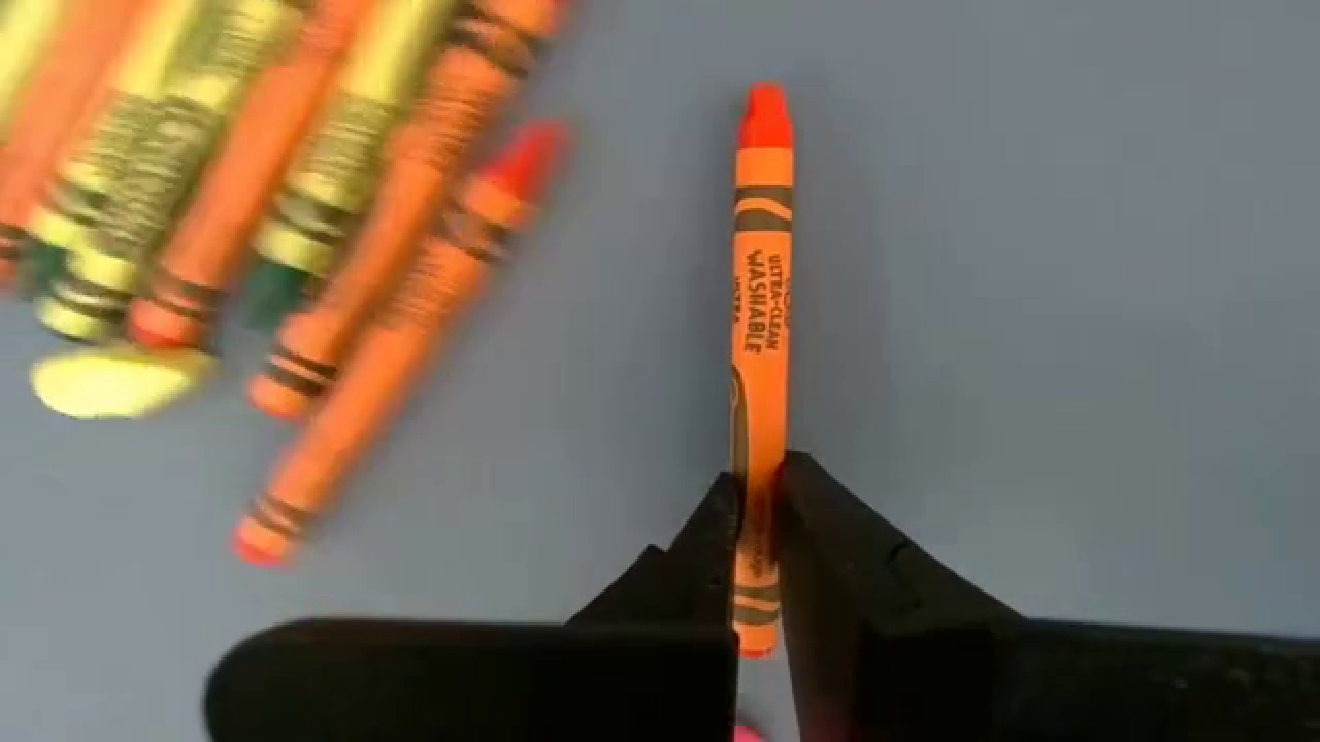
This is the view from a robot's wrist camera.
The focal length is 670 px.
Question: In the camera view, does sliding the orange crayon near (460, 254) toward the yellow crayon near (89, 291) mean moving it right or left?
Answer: Left.

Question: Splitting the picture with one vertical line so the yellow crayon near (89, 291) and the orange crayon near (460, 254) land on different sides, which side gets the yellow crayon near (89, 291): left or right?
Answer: Left.

